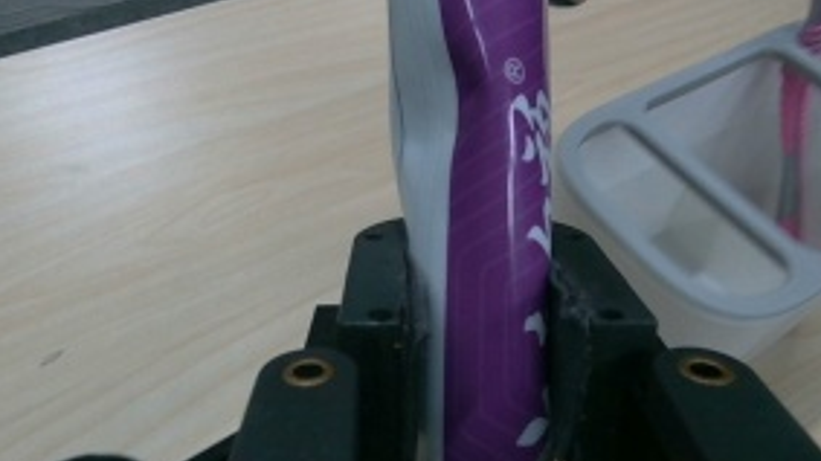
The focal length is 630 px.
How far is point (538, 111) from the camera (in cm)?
8.6
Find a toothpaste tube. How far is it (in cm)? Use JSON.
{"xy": [485, 239], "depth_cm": 8.5}
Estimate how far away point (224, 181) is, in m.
0.310
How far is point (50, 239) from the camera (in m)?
0.281
